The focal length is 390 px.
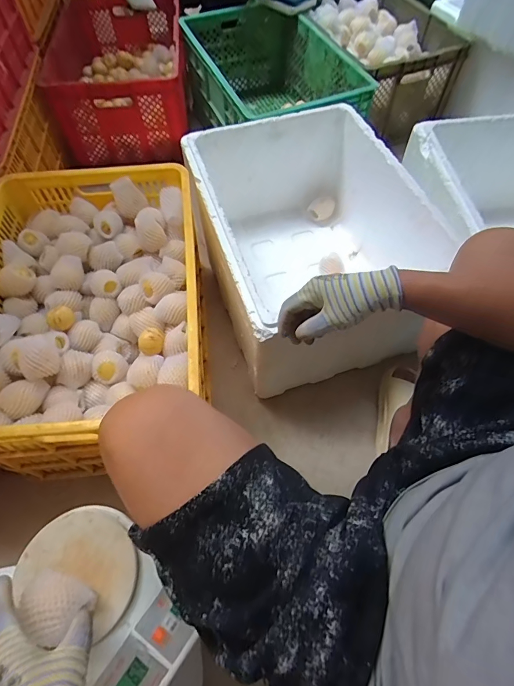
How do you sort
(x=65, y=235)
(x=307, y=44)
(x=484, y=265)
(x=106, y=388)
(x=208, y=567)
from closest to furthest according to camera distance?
1. (x=208, y=567)
2. (x=484, y=265)
3. (x=106, y=388)
4. (x=65, y=235)
5. (x=307, y=44)

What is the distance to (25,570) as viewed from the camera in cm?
44.7

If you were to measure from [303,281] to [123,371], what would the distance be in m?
0.543

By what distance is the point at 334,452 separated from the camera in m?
0.841

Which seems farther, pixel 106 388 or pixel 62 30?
pixel 62 30

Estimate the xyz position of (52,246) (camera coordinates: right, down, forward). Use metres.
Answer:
(-0.434, -0.205, 0.816)

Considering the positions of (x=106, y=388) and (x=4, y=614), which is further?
(x=106, y=388)

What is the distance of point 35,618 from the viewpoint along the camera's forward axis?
0.380m

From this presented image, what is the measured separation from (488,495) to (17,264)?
2.874 feet

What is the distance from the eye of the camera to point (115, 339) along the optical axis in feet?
2.545

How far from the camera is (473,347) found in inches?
19.73

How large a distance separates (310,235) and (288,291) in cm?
22.8

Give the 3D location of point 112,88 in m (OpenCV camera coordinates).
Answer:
(-0.415, -0.730, 1.105)

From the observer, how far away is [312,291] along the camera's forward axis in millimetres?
463

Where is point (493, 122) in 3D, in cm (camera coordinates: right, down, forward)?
(60.5, -56.4, 98.3)

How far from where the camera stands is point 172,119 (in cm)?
120.6

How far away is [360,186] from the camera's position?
1.064 m

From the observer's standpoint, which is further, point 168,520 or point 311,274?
point 311,274

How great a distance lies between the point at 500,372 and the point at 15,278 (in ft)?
2.773

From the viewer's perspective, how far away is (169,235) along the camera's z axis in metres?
0.853

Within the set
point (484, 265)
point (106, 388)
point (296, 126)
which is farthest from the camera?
point (296, 126)

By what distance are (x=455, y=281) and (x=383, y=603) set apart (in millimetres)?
336

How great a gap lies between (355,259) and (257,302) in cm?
54.2
